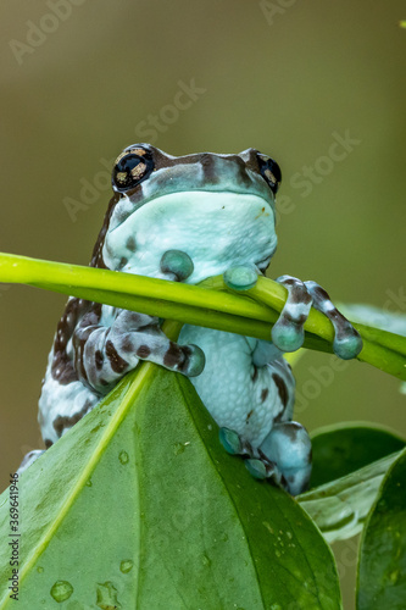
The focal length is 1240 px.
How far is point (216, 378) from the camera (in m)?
0.181
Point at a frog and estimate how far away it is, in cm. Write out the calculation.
Pixel: (193, 250)
Opposite edges: (161, 150), (256, 477)
Apparent size = √((256 - 161)² + (477 - 150)²) = 341 px
Real size ≈ 4.8 cm
Distance from the camera = focal length · real size / apparent size = 1240 · 4.8 / 341 = 17.5 cm
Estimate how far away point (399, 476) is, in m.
0.163
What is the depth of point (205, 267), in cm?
17.4
